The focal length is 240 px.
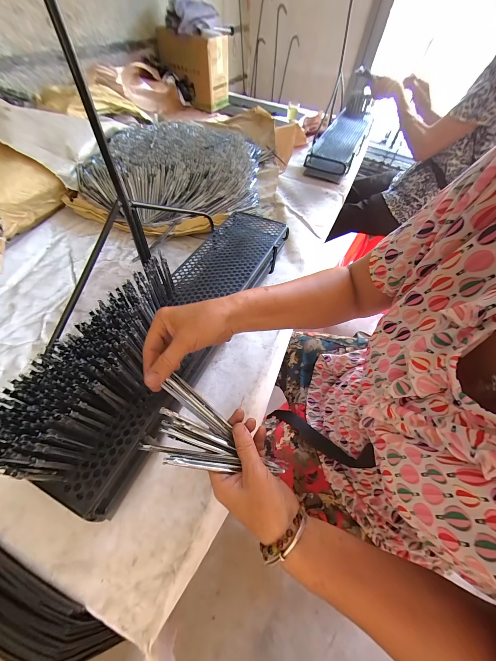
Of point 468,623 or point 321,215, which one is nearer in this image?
point 468,623

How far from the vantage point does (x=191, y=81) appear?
1.25m

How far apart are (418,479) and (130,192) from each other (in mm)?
822

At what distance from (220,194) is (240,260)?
349 millimetres

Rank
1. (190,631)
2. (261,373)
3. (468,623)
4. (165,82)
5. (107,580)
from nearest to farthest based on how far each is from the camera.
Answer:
(468,623) < (107,580) < (261,373) < (190,631) < (165,82)

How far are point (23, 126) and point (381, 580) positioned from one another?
41.36 inches

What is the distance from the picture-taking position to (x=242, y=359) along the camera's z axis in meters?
0.45

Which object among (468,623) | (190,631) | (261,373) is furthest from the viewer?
(190,631)

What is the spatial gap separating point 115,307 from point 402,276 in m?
0.35

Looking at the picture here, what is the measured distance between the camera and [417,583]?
0.736 feet

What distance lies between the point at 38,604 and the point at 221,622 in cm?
66.1

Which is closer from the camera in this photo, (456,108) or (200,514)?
(200,514)

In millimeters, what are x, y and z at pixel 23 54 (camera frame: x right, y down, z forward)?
(-733, -902, 793)

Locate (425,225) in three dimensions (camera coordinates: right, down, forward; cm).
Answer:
(17.6, -10.4, 24.1)

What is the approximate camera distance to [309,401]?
48.4cm

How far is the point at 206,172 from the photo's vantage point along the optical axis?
27.70 inches

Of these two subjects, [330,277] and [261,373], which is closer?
[330,277]

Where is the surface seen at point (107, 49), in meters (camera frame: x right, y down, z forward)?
(-0.584, -1.167, 1.007)

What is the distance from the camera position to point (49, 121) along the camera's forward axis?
64.0 cm

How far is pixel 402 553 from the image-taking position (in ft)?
1.07

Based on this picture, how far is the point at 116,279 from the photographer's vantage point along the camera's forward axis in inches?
21.52

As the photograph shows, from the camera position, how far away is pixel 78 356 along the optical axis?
0.899ft

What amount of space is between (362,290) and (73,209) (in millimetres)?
754
